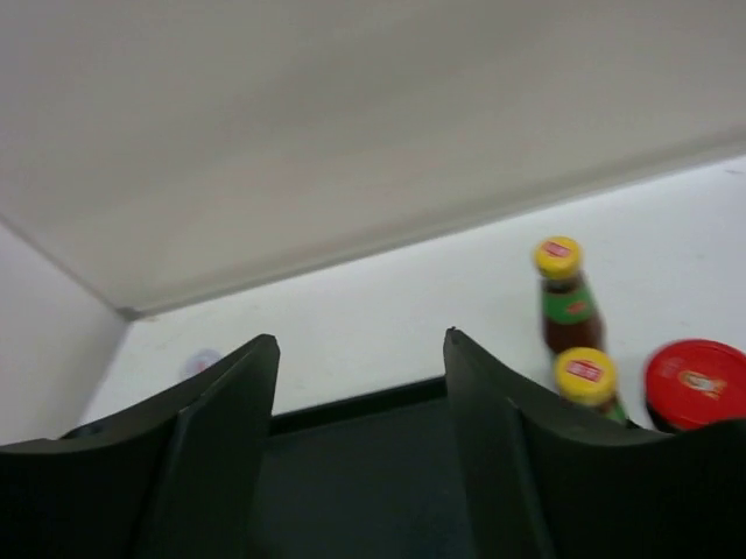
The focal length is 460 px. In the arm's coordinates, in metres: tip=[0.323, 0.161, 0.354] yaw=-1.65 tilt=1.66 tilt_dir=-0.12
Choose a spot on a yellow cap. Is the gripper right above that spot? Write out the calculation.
Yellow cap: pixel (557, 255)
Where the gripper would land: below the picture
Offset right in the picture ≈ 0.084 m
Offset up in the picture ≈ 0.154 m
Picture right, in the arm's axes = (cos(yaw), sin(yaw)) = (cos(-1.65), sin(-1.65)) = (-0.079, -0.997)
Picture up, in the arm's axes = (-sin(yaw), cos(yaw)) = (0.997, -0.079)
Move = offset right × picture right + offset up × picture up = 0.084 × (-0.079, -0.997) + 0.154 × (0.997, -0.079) = (0.147, -0.096) m
New position = tip + move = (0.323, 0.161) + (0.147, -0.096) = (0.470, 0.065) m
Length of the move = √(0.147² + (-0.096)²) = 0.176 m
Lined up (within 0.02 m)? 0.176 ≥ 0.02, so no
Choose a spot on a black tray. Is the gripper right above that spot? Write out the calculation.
Black tray: pixel (358, 482)
Where the gripper would land: below the picture
Offset right in the picture ≈ -0.163 m
Offset up in the picture ≈ 0.105 m
Picture right, in the arm's axes = (cos(yaw), sin(yaw)) = (cos(-1.65), sin(-1.65)) = (-0.079, -0.997)
Picture up, in the arm's axes = (-sin(yaw), cos(yaw)) = (0.997, -0.079)
Move = offset right × picture right + offset up × picture up = -0.163 × (-0.079, -0.997) + 0.105 × (0.997, -0.079) = (0.118, 0.154) m
New position = tip + move = (0.323, 0.161) + (0.118, 0.154) = (0.441, 0.315) m
Length of the move = √(0.118² + 0.154²) = 0.194 m
Lined up (within 0.02 m)? 0.194 ≥ 0.02, so no
